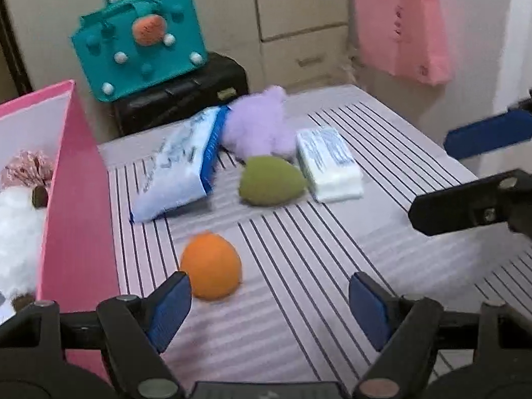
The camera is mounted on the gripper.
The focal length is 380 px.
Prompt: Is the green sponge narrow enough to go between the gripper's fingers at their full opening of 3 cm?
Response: No

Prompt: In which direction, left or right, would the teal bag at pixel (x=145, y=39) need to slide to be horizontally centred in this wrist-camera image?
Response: Right

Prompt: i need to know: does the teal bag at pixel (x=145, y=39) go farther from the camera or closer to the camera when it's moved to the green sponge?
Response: Closer

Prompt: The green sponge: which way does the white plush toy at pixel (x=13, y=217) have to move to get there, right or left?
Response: Right

